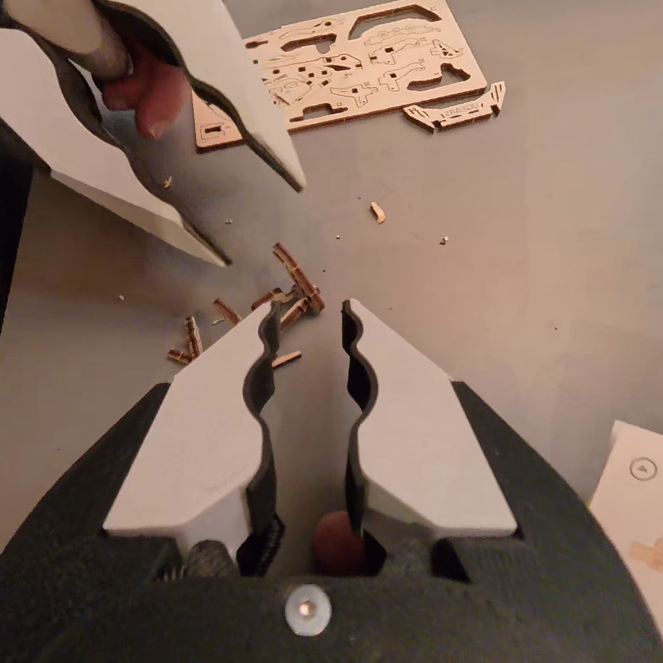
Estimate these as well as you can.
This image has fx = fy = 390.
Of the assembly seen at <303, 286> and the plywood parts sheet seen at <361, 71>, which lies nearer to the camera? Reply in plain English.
It looks like the assembly is nearer.

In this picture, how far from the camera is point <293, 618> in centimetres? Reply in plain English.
4.8 cm, roughly.

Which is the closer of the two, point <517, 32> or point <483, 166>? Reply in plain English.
That would be point <483, 166>.

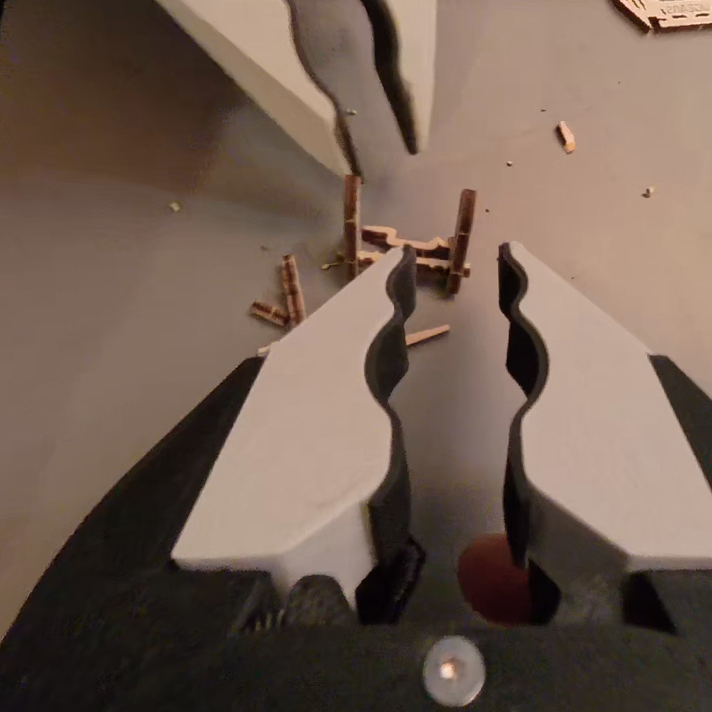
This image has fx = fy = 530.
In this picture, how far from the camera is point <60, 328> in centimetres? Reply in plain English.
17.5 cm, roughly.

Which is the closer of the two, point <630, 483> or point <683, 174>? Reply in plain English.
That would be point <630, 483>.

